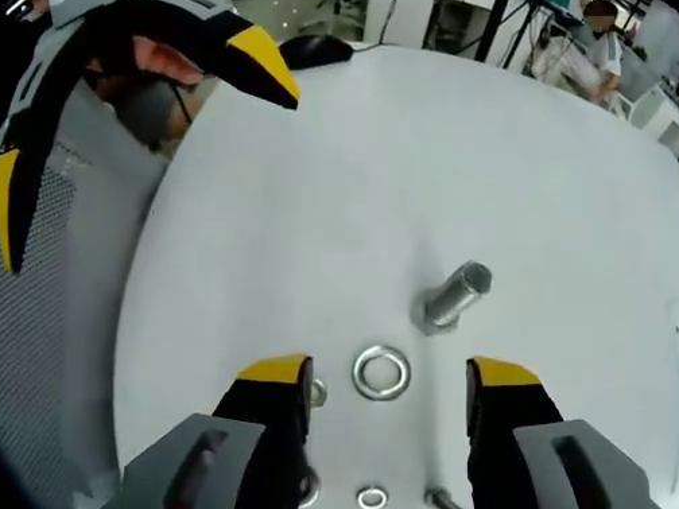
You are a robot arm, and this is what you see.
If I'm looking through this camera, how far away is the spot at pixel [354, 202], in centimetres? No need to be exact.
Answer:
21
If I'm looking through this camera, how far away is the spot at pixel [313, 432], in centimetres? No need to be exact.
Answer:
14
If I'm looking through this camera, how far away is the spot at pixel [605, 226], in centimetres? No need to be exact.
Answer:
22
